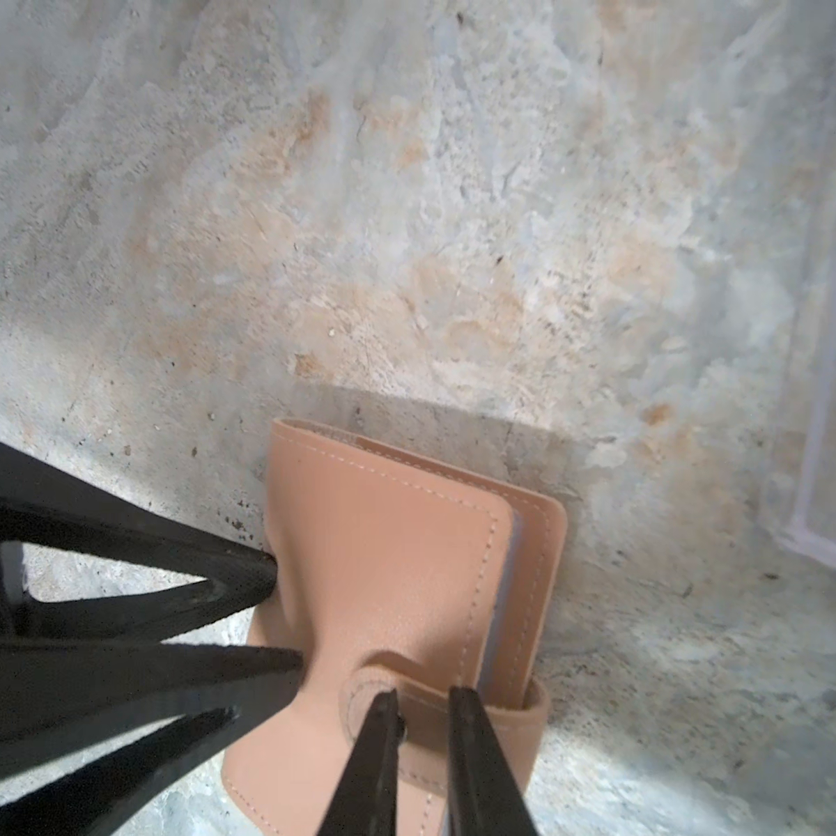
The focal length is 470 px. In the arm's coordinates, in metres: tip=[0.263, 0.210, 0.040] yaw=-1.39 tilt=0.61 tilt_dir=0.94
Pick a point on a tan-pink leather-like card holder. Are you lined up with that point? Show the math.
Tan-pink leather-like card holder: pixel (415, 550)
Spot straight below the gripper: (444, 691)
Gap right in the picture: about -0.010 m
Gap up in the picture: about 0.027 m
Picture right, in the arm's axes = (cos(yaw), sin(yaw)) = (cos(-1.39), sin(-1.39)) = (0.180, -0.984)
Picture up, in the arm's axes = (-sin(yaw), cos(yaw)) = (0.984, 0.180)
Move = gap right * picture right + gap up * picture up = -0.010 * (0.180, -0.984) + 0.027 * (0.984, 0.180) = (0.025, 0.015) m
Goal = tip + move = (0.263, 0.210) + (0.025, 0.015) = (0.288, 0.225) m
Distance to move = sqrt(0.025^2 + 0.015^2) = 0.029 m
Lined up (within 0.02 m)? 0.029 >= 0.02, so no
